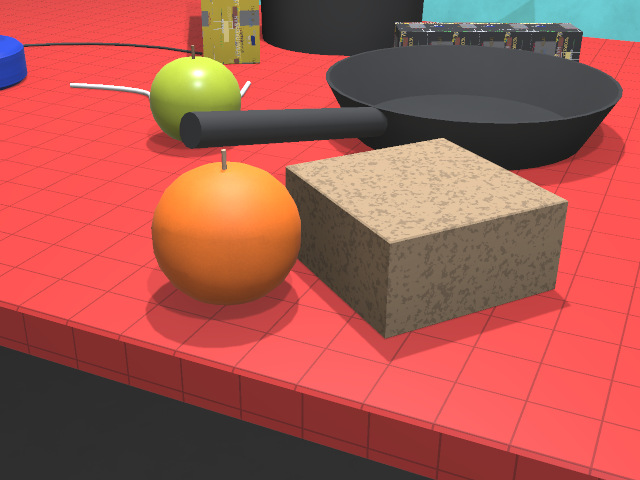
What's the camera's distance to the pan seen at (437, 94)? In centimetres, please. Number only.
79.0
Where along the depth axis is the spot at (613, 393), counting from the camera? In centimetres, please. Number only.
37.6
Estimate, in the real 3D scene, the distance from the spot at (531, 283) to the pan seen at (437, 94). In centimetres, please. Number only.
37.6
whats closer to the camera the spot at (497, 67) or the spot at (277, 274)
spot at (277, 274)
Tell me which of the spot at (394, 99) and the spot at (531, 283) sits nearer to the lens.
spot at (531, 283)
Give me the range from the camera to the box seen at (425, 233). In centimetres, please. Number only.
40.0
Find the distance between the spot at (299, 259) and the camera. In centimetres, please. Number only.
48.8
